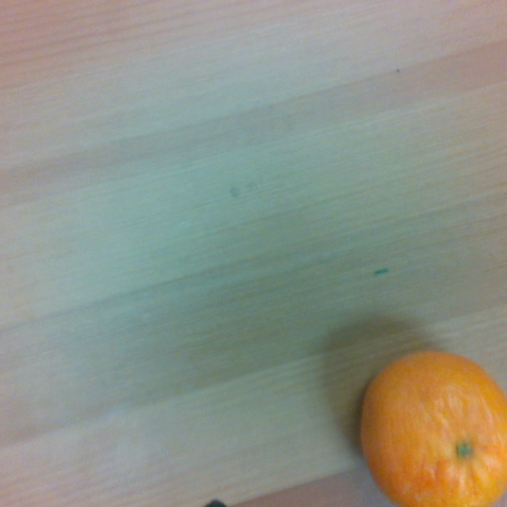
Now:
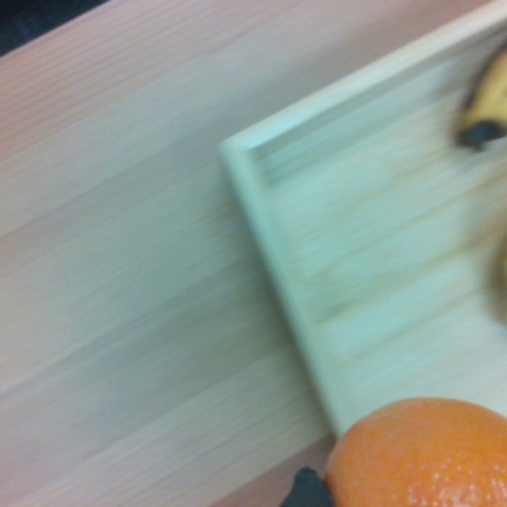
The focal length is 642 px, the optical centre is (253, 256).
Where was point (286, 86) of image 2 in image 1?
out of view
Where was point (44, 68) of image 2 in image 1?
out of view
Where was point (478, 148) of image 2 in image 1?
out of view
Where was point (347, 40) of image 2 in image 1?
out of view
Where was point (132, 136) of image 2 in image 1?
out of view
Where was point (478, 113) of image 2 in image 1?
out of view
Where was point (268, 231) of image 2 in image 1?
out of view
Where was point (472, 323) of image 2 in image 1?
out of view
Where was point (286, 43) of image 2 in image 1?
out of view
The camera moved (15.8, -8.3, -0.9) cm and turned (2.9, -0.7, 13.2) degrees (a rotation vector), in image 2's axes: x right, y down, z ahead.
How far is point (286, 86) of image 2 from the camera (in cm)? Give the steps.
Same point in image 1: out of view, so can't triangulate
Depth ≈ 34.3 cm
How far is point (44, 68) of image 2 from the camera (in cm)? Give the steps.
Same point in image 1: out of view, so can't triangulate
Depth ≈ 34.2 cm
